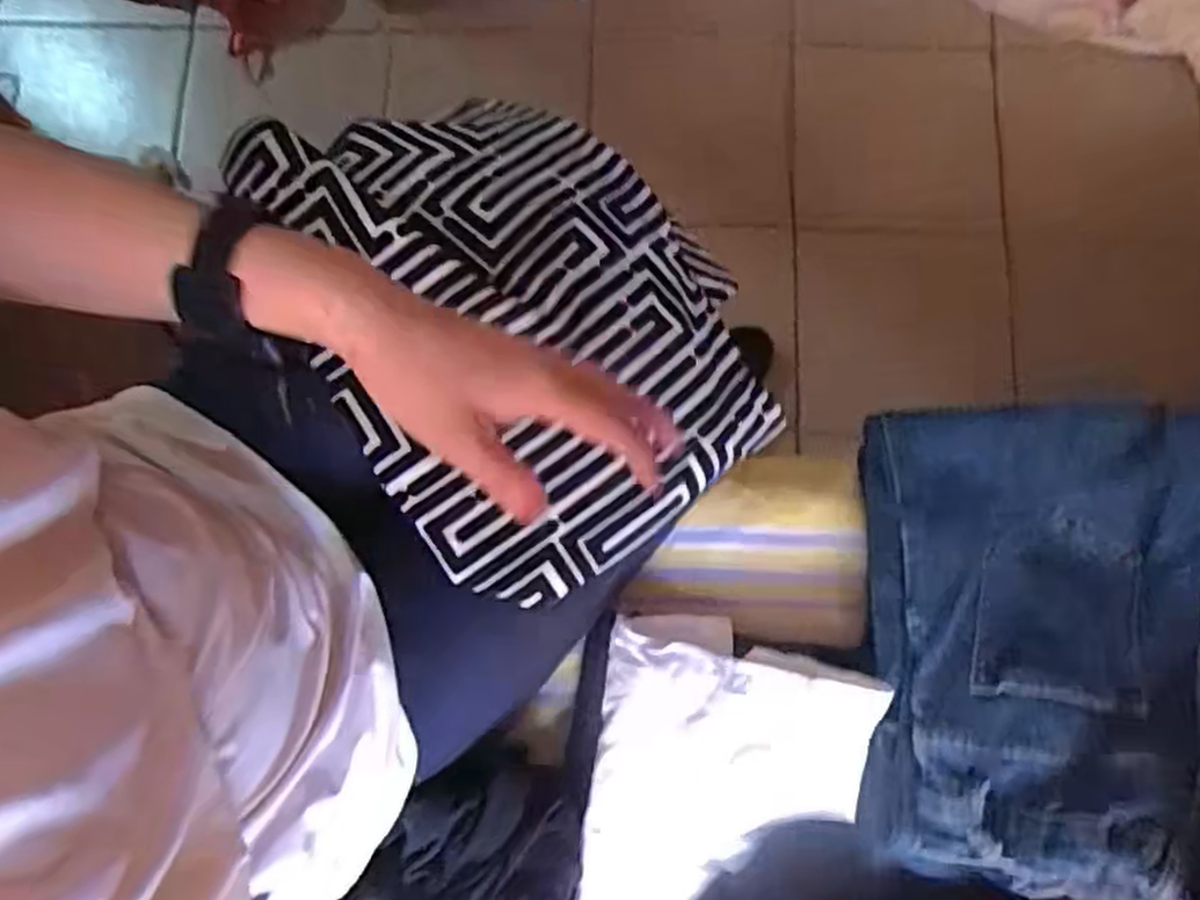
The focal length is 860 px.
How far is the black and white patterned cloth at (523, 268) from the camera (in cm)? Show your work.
Opposite edges: (269, 118), (555, 603)
Physical size ≈ 36.4 cm
Apparent size = √((555 − 269)² + (603 − 118)²) = 563 px
Depth = focal length × physical size ÷ apparent size = 860 × 36.4 ÷ 563 = 55.6 cm
